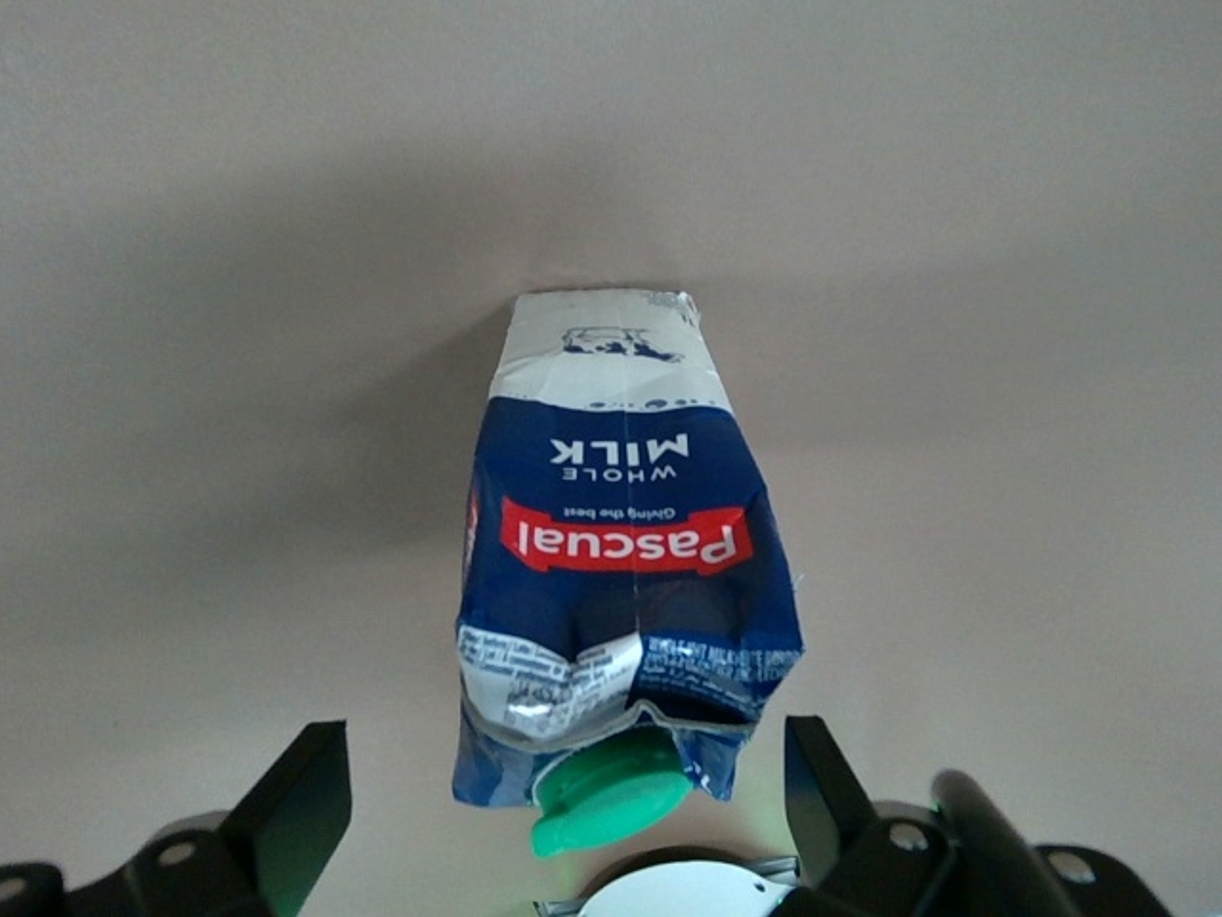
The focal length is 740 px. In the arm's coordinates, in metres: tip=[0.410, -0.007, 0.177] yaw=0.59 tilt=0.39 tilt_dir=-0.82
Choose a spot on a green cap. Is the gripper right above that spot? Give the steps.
Green cap: at (621, 784)
Spot straight below the gripper: (567, 730)
Offset right in the image ≈ 0.011 m
Offset up in the image ≈ 0.007 m, after correcting for the viewing angle (in raw pixels, the point is below the landing spot)
Image right, in the arm's axes = (cos(yaw), sin(yaw)) = (cos(0.59), sin(0.59)) = (0.831, 0.556)
Image up, in the arm's axes = (-sin(yaw), cos(yaw)) = (-0.556, 0.831)
Move = offset right × image right + offset up × image up = 0.011 × (0.831, 0.556) + 0.007 × (-0.556, 0.831) = (0.005, 0.012) m
Goal = tip + move = (0.410, -0.007) + (0.005, 0.012) = (0.415, 0.005) m
Distance to move = √(0.005² + 0.012²) = 0.013 m
Lined up (within 0.02 m)? 0.013 < 0.02, so yes
